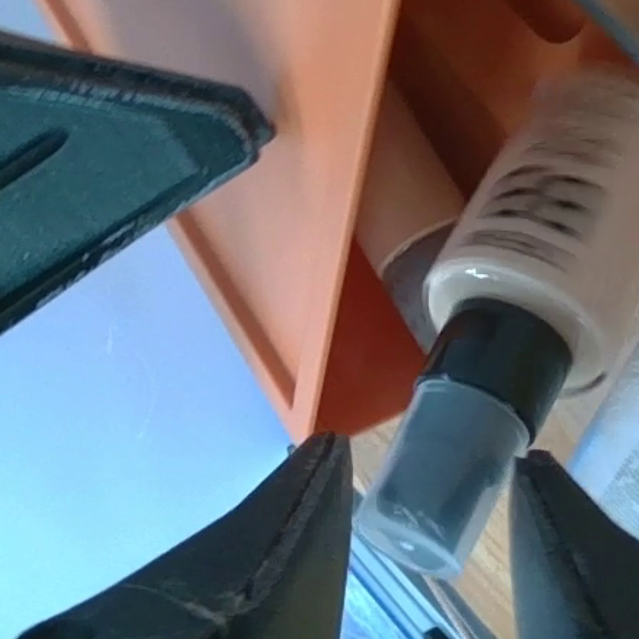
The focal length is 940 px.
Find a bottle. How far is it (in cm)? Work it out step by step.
Location: (553, 245)
Endpoints: (430, 272), (605, 370)
Apparent size = √((605 − 430)² + (370 − 272)²) = 201 px
Actual size ≈ 3.5 cm
Depth = focal length × actual size / apparent size = 940 × 3.5 / 201 = 16.4 cm
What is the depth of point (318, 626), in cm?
11.8
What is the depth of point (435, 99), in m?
0.261
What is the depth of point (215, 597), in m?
0.085
